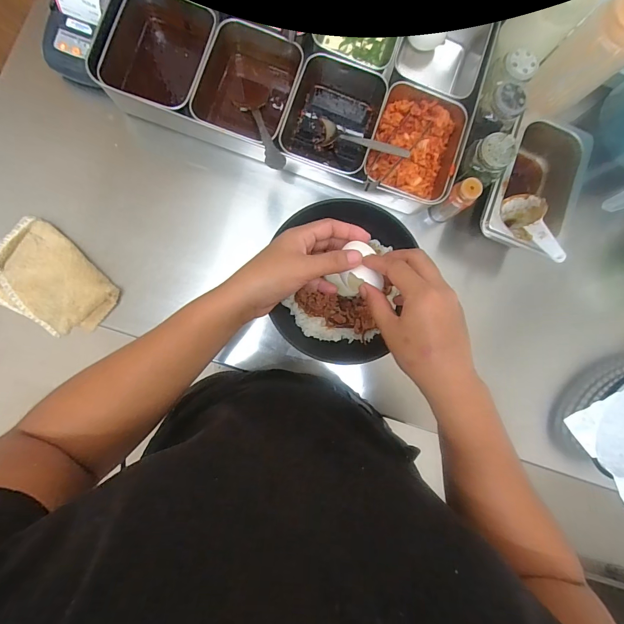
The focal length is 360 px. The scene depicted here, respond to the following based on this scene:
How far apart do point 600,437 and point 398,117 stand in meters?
0.497

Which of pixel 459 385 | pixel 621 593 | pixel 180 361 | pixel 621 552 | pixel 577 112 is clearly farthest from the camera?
pixel 621 552

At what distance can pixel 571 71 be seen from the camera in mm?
407

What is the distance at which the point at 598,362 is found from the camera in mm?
523

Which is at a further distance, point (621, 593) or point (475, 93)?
point (621, 593)

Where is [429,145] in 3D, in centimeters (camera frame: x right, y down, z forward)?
(14.8, -20.9, 44.9)

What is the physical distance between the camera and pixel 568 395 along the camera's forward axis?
0.513 meters

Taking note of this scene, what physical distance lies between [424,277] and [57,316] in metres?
0.416

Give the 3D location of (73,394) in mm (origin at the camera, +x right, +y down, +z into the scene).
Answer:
(-181, 63, 272)

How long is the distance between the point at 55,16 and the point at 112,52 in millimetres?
82

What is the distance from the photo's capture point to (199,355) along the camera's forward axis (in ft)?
1.001

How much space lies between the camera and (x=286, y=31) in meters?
0.410

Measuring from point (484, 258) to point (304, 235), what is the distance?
1.139ft

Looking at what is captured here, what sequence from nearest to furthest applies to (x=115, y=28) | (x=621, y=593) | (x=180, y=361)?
(x=180, y=361) < (x=115, y=28) < (x=621, y=593)

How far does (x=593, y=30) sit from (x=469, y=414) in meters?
0.423

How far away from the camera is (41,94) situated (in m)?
0.437

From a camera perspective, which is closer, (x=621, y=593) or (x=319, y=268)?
(x=319, y=268)

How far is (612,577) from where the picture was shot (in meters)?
1.244

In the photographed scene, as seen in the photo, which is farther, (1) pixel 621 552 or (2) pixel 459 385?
(1) pixel 621 552

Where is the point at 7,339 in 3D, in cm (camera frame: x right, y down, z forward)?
(-103.1, 9.4, 121.4)

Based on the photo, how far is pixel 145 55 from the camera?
45.9 centimetres

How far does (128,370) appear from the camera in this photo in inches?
11.15
